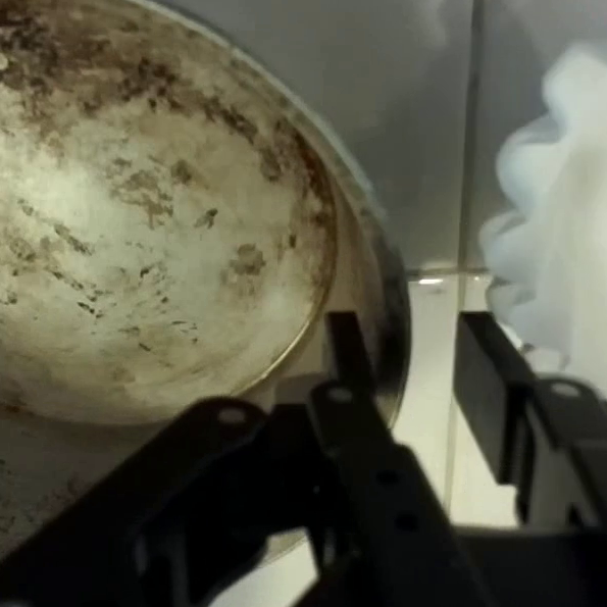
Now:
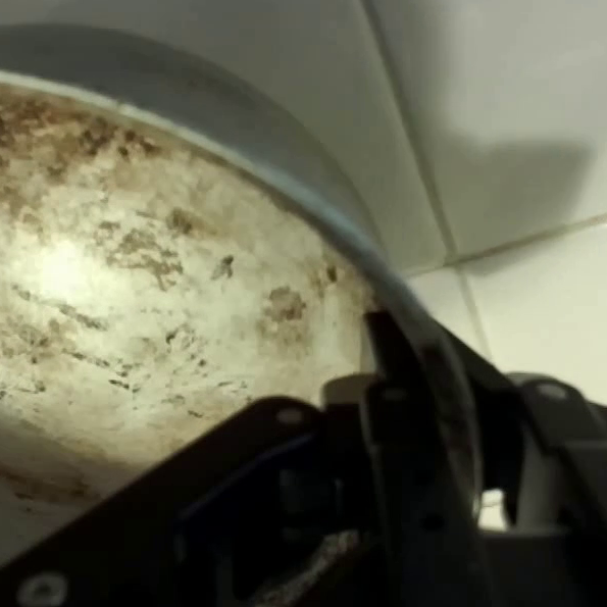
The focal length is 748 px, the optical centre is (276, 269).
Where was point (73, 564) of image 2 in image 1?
on the gripper
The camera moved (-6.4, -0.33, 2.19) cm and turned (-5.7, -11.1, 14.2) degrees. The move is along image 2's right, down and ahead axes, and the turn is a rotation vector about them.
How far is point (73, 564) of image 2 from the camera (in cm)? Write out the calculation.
In image 1: it moves with the camera, so can't triangulate
Depth by eye ~ 8.9 cm
